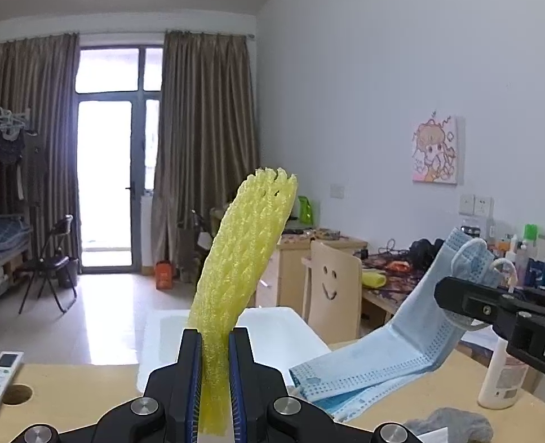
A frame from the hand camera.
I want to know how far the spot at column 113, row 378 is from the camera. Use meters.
0.473 m.
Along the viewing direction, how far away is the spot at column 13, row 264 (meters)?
2.555 m.
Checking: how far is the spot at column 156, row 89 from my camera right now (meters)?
3.544 m.
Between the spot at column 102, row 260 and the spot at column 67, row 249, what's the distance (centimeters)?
45.8 cm.
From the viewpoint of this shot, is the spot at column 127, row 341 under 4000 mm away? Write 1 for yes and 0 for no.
1
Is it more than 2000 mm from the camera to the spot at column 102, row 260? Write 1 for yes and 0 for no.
1
